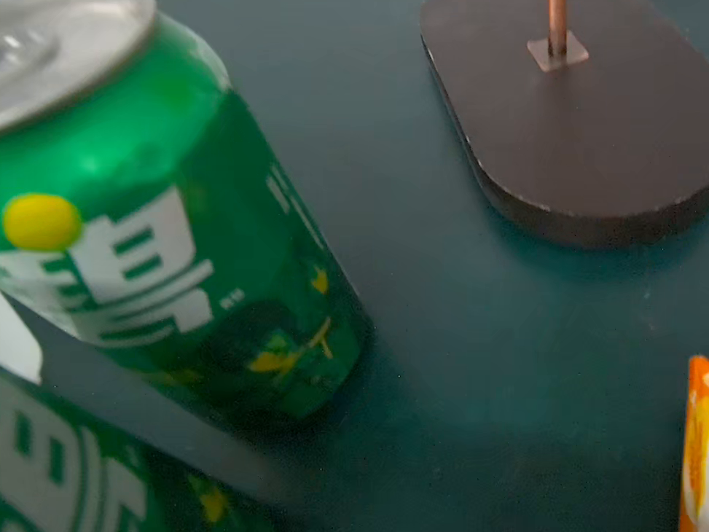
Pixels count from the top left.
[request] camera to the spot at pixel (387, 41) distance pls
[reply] About 33.8 cm
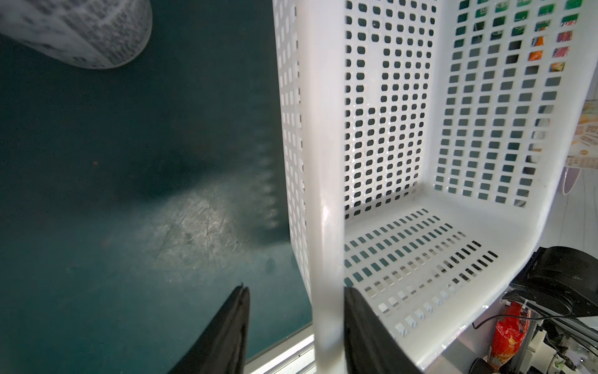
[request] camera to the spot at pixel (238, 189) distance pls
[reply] About 15.4 cm
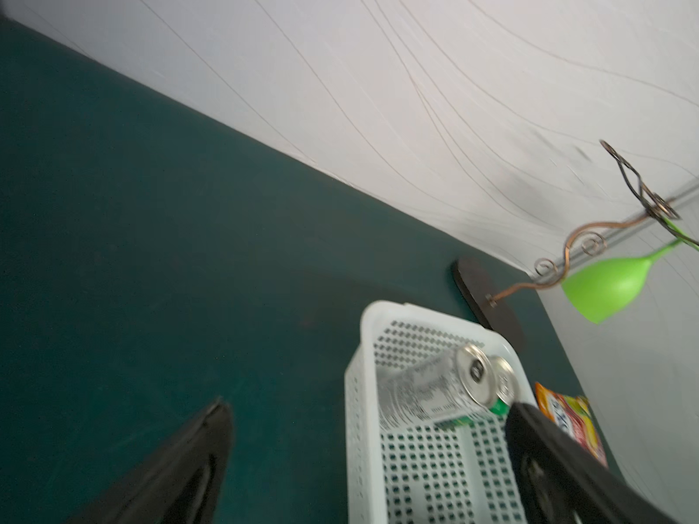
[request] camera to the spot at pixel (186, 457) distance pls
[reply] About 7.7 cm
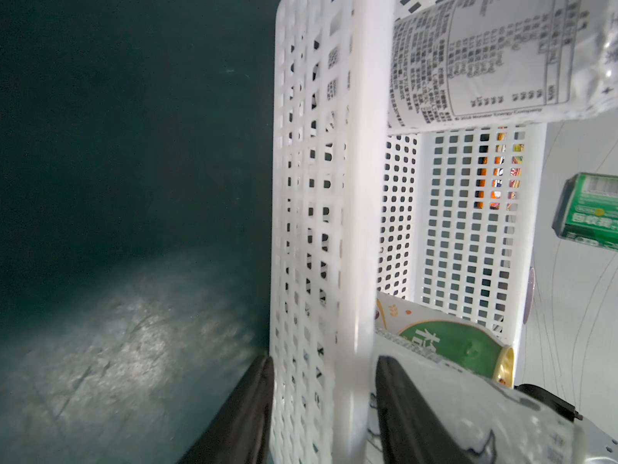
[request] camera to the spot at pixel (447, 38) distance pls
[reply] About 10.1 cm
